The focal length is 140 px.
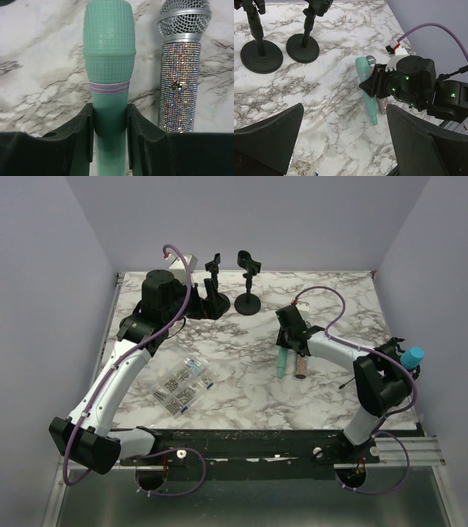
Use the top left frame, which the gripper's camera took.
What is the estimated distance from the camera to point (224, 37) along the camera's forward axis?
0.172 m

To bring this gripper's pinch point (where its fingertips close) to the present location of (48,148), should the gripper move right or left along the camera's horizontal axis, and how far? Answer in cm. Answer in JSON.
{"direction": "left", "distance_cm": 1.7}

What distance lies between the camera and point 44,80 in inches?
7.96

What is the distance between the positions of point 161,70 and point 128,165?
0.144 m

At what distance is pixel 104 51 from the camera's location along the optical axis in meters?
0.102

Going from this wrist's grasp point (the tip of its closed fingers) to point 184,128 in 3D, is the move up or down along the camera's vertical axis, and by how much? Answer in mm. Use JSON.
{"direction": "down", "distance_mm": 23}

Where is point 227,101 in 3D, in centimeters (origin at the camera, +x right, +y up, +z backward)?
(14.0, -1.6, -18.1)

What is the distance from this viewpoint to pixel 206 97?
0.183m

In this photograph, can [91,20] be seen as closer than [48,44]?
Yes

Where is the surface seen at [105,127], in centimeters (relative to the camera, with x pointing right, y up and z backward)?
(-1.1, -3.5, -12.9)

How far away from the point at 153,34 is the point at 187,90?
0.082 meters

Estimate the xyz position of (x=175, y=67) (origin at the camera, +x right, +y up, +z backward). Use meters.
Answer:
(0.058, 0.021, -0.145)

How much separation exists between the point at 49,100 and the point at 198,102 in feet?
0.672

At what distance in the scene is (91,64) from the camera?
0.109 m

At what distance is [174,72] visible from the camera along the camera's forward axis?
14.6cm

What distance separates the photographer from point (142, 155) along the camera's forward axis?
6.1 cm

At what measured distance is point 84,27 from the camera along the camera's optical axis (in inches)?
4.34

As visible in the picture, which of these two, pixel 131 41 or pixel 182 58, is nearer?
pixel 131 41

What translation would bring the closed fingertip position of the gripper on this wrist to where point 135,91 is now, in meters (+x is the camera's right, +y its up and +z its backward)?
(0.030, 0.017, -0.042)

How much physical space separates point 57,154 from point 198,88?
182 millimetres

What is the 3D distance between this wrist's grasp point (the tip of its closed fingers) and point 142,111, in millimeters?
61

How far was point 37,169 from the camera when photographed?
4.5 cm

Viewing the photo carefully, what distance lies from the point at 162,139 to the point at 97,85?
3.30 inches

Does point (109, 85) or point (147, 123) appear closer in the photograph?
point (147, 123)

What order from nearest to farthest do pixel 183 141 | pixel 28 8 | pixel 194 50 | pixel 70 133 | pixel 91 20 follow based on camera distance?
pixel 183 141 → pixel 70 133 → pixel 91 20 → pixel 194 50 → pixel 28 8

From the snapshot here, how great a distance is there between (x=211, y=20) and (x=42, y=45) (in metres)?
0.218

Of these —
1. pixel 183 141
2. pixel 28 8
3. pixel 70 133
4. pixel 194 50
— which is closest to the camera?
pixel 183 141
